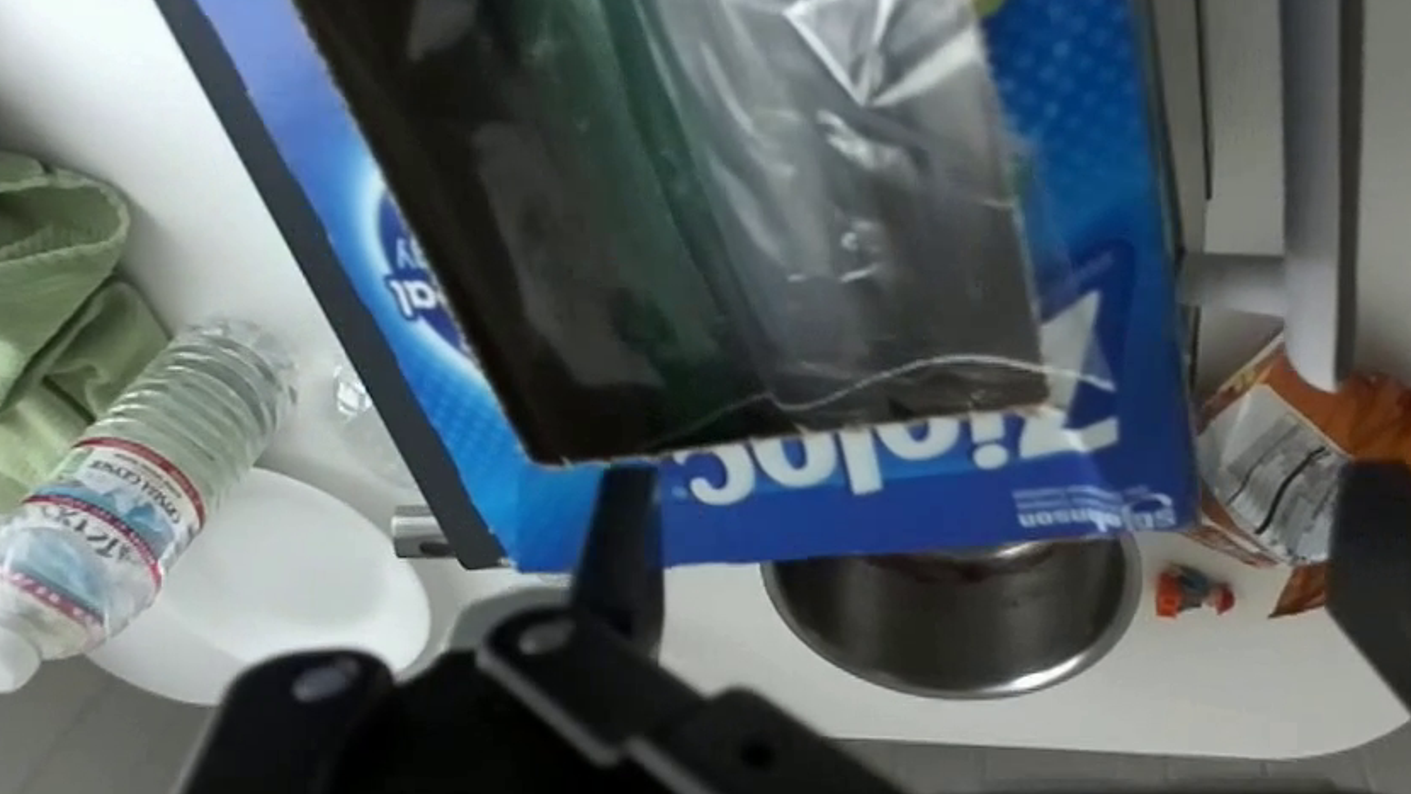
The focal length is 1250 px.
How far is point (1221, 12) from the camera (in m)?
0.434
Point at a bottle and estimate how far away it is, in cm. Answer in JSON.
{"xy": [92, 539], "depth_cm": 48.5}
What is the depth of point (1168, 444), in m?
0.192
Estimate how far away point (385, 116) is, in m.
0.188
